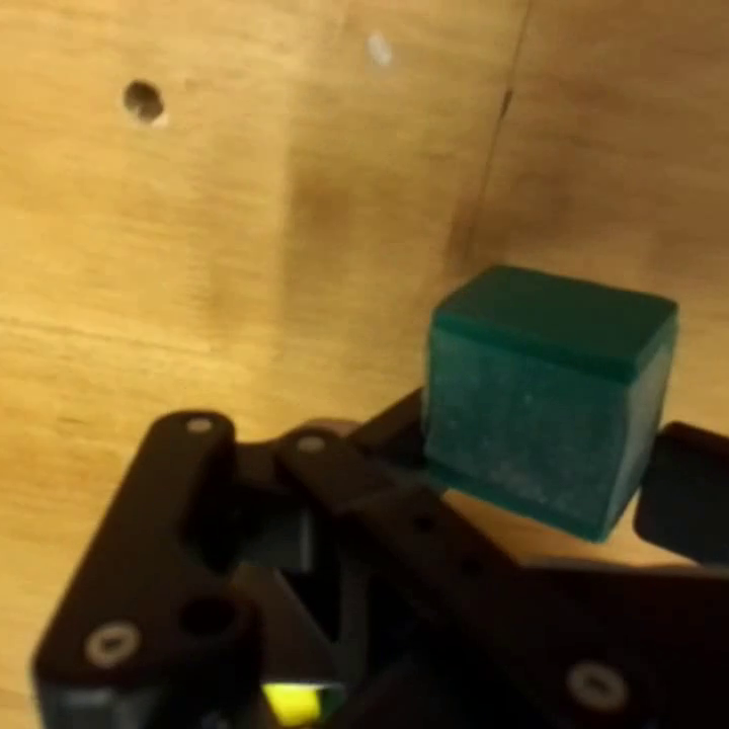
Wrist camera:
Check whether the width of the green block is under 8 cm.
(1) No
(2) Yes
(2) Yes
